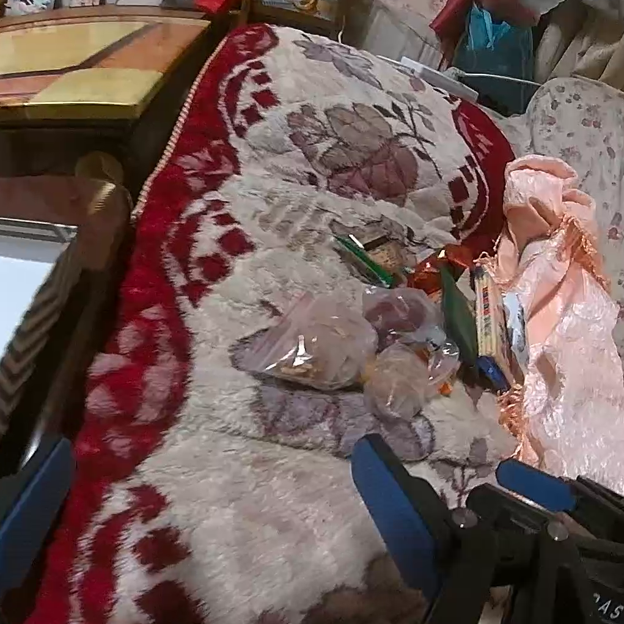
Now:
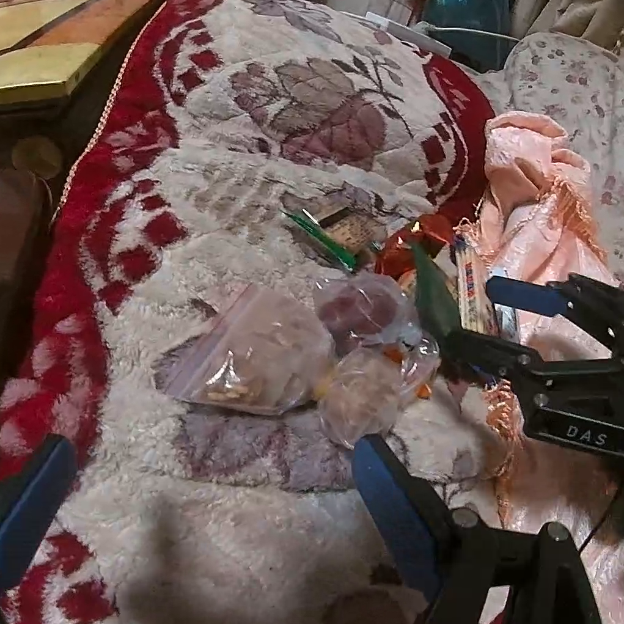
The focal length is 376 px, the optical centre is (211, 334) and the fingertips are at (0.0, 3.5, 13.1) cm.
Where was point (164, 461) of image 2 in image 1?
[242, 422]
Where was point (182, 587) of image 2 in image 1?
[248, 534]
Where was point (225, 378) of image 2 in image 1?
[296, 355]
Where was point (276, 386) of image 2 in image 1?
[334, 365]
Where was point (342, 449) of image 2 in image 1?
[384, 420]
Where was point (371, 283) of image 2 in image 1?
[407, 293]
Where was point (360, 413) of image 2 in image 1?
[398, 390]
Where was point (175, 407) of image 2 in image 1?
[250, 381]
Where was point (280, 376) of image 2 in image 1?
[338, 357]
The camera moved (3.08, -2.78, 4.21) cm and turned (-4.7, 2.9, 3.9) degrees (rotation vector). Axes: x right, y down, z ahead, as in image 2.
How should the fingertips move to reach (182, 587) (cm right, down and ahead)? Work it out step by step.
In image 1: (248, 534)
Lens distortion: too large to triangulate
Depth ≈ 14.5 cm
Right of the camera ≈ -1.3 cm
Down from the camera ≈ 11.7 cm
Offset = (right, down, depth) - fingertips = (-1.3, 11.7, 14.5) - (0.0, 3.5, 13.1) = (-1.3, 8.2, 1.4) cm
Between the fingers? no
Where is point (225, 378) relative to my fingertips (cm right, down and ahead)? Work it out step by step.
In image 1: (296, 355)
Lens distortion: small
With the camera's turn undone = (296, 355) rotated by (4.7, -2.9, -3.9) degrees = (276, 319)
Disparity in y = 319 - 378 = -59 px
Pixels from centre = 319 - 334 = -15 px
Depth = (focal length * move down - pixels from centre * move ahead) / disparity = (376 * (-2.78) - (-15) * 4.21) / (-59) = (-1045.28 - (-63.15)) / (-59) = -982.13 / (-59) = 16.6 cm
Right of the camera = (x - centre x) * depth / focal length = (225 - 211) * 16.6 / 376 = 0.6 cm
Down from the camera = (y - centre y) * depth / focal length = (378 - 334) * 16.6 / 376 = 1.9 cm
Offset = (right, down, depth) - fingertips = (0.6, 1.9, 16.6) - (0.0, 3.5, 13.1) = (0.6, -1.6, 3.5) cm
Between the fingers? no
